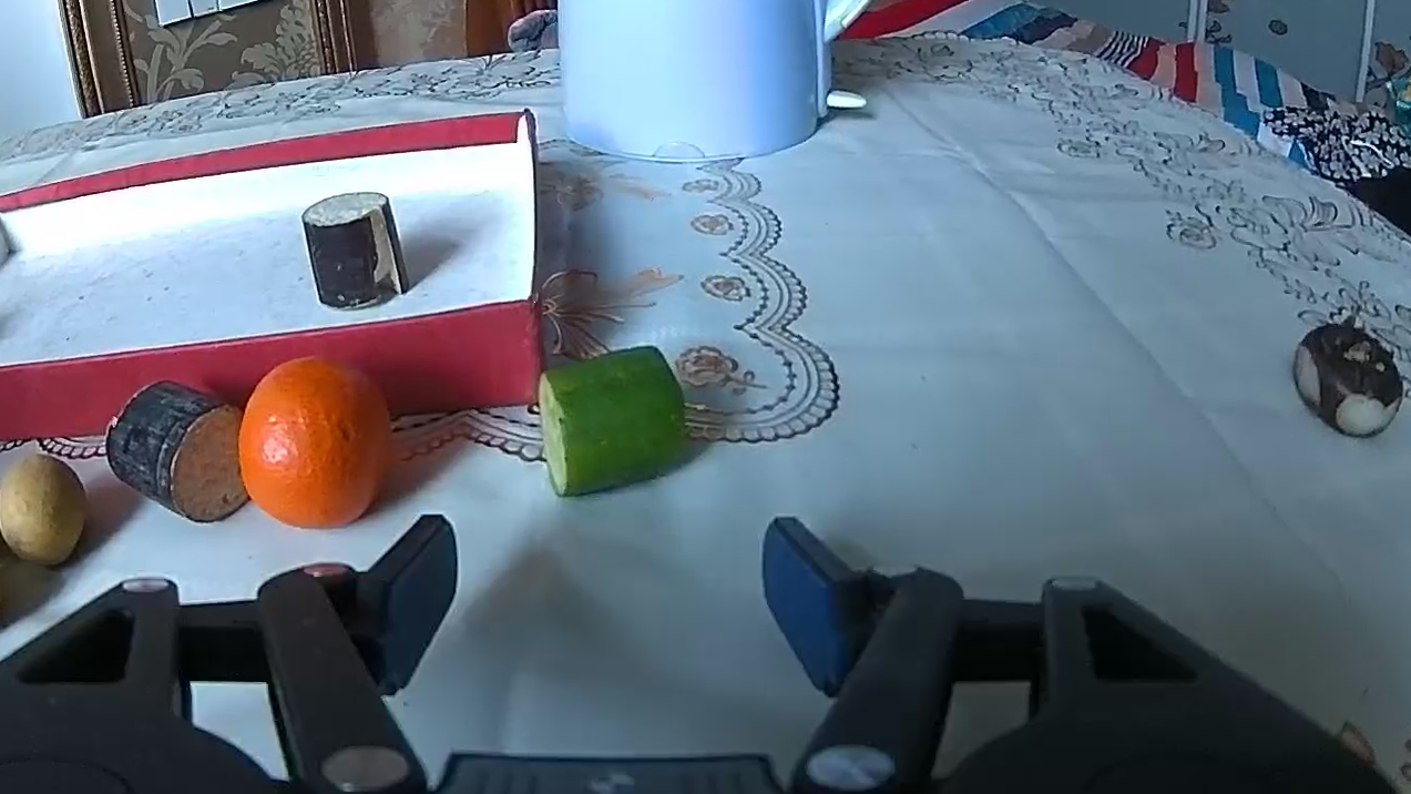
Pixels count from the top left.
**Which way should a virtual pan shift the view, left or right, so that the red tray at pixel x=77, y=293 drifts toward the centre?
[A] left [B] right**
[A] left

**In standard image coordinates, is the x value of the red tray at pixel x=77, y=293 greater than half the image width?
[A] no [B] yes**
[A] no

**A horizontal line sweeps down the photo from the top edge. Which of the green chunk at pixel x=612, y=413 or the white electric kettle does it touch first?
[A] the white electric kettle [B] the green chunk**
[A] the white electric kettle

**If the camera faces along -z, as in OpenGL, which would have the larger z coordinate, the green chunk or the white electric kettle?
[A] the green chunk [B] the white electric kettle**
[A] the green chunk

